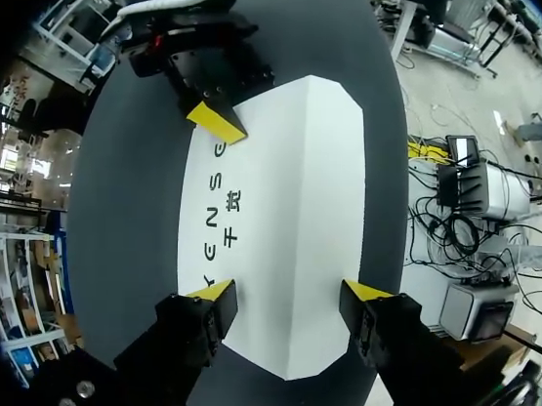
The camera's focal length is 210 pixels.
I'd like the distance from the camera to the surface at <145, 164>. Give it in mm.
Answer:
The surface at <145, 164> sits about 271 millimetres away.
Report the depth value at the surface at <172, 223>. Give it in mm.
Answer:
About 245 millimetres from the camera.
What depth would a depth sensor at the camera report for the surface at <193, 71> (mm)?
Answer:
Roughly 103 millimetres.
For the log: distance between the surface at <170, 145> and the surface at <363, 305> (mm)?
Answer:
293 millimetres or so.
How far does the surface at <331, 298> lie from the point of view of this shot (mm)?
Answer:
About 111 millimetres.
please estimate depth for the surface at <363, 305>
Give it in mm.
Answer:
About 77 millimetres.
